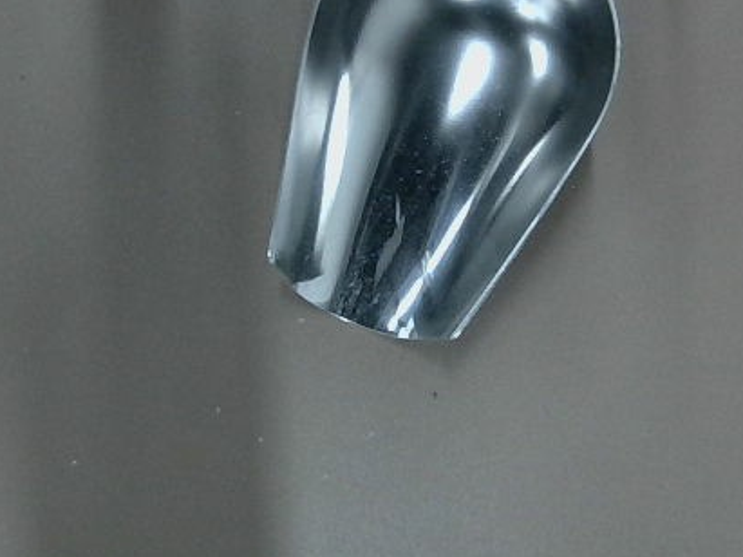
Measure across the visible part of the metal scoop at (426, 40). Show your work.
Physical size ≈ 9.7 cm
Edges: (317, 9), (609, 92)
Size in pixels = sqrt((609 - 317)^2 + (92 - 9)^2) = 304 px
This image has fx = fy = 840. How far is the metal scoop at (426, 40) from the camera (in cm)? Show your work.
Depth = focal length * physical size / size in pixels = 840 * 9.7 / 304 = 26.8 cm
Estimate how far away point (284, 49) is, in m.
0.30
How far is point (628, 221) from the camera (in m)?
0.30
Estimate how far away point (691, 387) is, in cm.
30.2
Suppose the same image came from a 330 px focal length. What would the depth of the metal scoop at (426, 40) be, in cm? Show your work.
Depth = focal length * physical size / size in pixels = 330 * 9.7 / 304 = 10.5 cm
